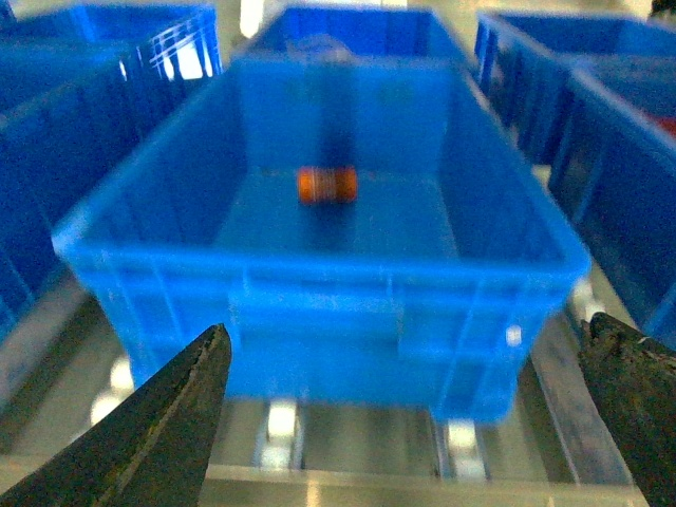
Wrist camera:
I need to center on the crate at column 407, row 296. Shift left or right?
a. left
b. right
b
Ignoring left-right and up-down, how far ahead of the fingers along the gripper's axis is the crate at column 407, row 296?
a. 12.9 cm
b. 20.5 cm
a
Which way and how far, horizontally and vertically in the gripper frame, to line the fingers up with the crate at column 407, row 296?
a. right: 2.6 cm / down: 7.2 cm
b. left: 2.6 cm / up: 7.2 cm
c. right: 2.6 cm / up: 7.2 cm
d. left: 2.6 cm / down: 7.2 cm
a
